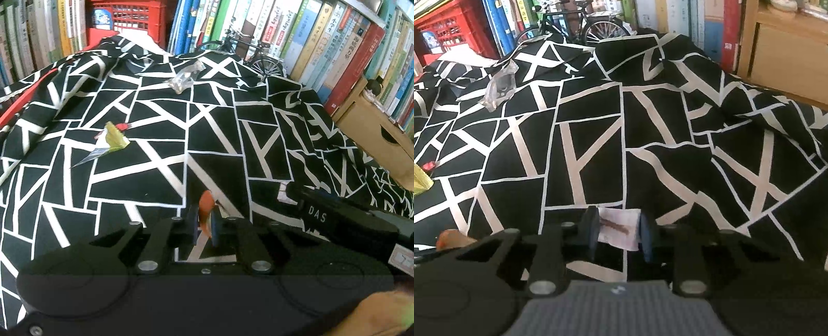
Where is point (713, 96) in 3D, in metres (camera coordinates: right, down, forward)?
(0.086, -0.066, 0.224)

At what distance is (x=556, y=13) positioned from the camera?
293 millimetres

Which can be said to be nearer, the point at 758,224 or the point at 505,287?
the point at 505,287

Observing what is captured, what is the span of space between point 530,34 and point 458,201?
0.236 meters

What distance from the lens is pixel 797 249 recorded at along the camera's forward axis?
0.151 m

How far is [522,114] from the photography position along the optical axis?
278mm

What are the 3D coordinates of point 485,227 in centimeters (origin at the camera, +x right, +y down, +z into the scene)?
(-11.7, 5.3, 19.7)

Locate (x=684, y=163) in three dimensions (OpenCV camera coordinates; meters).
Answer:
(0.052, -0.004, 0.210)

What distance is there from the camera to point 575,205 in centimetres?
20.0

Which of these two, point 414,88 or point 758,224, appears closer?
point 758,224

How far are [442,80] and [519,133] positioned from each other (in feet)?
0.620

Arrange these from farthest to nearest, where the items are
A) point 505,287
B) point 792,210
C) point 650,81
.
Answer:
1. point 650,81
2. point 792,210
3. point 505,287

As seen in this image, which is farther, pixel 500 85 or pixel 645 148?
pixel 500 85

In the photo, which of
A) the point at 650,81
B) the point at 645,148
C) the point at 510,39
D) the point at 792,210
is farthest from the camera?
the point at 510,39

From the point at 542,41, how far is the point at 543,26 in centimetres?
3.1

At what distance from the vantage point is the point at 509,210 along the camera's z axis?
0.204 metres

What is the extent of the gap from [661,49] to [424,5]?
425 millimetres

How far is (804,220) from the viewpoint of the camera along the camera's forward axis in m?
0.162

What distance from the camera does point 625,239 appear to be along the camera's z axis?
5.32 inches

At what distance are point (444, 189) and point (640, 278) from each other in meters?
0.218

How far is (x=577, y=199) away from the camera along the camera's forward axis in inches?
7.99

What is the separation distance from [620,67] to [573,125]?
86 millimetres

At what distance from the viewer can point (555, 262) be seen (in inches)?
2.70
